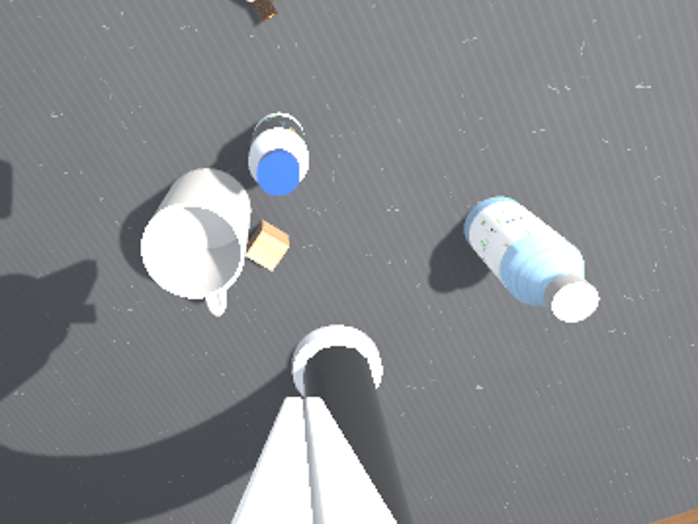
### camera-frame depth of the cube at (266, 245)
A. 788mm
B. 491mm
B

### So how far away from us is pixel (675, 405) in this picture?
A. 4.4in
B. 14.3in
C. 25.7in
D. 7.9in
C

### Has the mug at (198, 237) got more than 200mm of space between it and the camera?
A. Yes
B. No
A

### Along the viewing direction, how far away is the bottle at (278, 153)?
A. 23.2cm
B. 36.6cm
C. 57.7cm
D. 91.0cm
B

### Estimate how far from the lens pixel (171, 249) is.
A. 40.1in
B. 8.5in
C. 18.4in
C

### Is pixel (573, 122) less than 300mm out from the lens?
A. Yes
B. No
B

